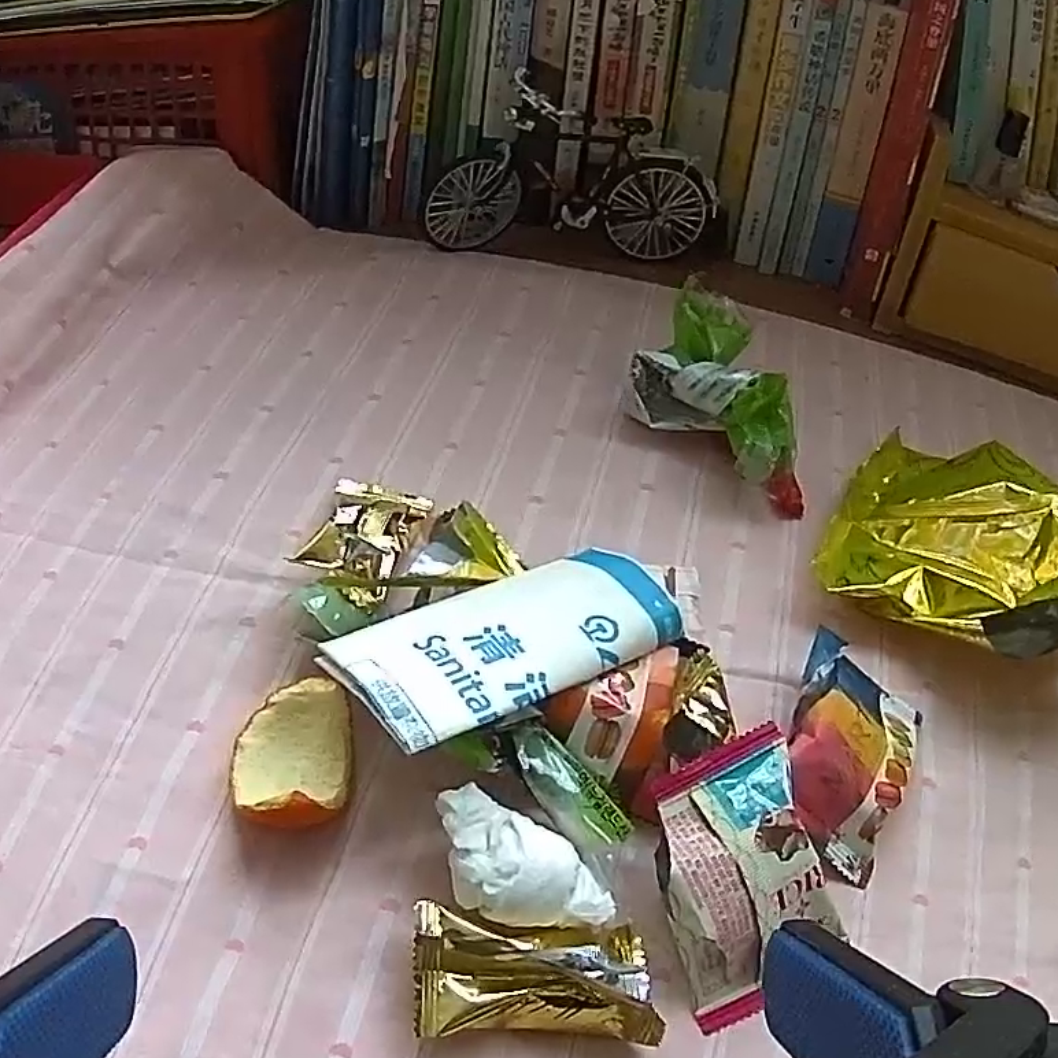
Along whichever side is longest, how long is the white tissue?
5.7cm
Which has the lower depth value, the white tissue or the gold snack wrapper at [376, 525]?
the white tissue
